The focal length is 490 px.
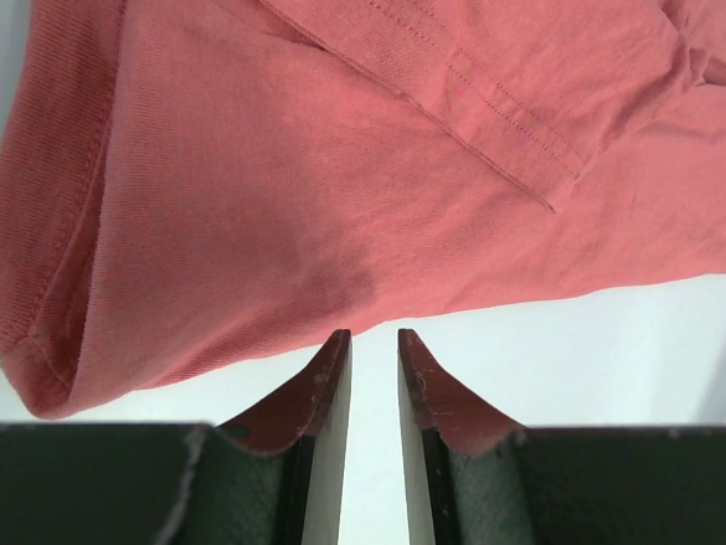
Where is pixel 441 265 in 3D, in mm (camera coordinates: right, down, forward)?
(29, -3, 181)

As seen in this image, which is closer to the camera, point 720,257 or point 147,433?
point 147,433

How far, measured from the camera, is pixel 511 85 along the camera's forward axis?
0.555ft

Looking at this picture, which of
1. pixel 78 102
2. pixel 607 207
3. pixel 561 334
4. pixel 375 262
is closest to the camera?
pixel 78 102

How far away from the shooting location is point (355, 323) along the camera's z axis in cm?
17.3

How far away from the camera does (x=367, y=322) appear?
177 millimetres

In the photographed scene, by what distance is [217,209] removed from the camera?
134 mm

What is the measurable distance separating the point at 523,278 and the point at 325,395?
0.477 feet

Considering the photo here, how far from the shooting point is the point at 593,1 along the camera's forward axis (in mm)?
160

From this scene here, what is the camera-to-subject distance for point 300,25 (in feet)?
0.425

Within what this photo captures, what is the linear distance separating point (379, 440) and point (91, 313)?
15.1 cm

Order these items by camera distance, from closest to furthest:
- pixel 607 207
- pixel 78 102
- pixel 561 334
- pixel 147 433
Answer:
pixel 147 433
pixel 78 102
pixel 607 207
pixel 561 334

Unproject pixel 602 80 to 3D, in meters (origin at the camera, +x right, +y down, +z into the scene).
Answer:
(0.090, -0.073, 0.180)

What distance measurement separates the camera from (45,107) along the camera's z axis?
0.387ft

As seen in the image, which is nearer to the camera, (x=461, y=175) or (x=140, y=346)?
(x=140, y=346)

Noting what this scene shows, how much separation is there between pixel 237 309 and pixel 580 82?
14.7 centimetres

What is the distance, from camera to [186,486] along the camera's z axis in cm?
3.7

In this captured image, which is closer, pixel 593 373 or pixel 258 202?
pixel 258 202

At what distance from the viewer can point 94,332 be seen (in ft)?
0.389

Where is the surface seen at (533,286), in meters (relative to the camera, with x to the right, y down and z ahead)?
(0.079, 0.006, 0.222)

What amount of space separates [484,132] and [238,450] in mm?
158

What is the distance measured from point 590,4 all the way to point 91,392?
0.629 ft

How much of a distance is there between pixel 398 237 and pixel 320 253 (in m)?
0.029
